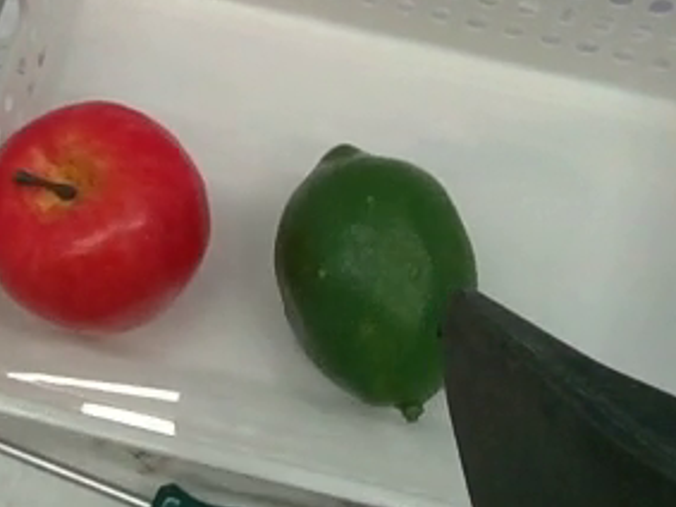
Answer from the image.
Q1. Turn this photo 90° to the right: does the dark green fruit @ x=371, y=247 end up below or above the red apple?
[A] below
[B] above
A1. A

Q2. In a horizontally flipped copy of this photo, is the dark green fruit @ x=371, y=247 to the left or right of the red apple?
[A] right
[B] left
A2. B

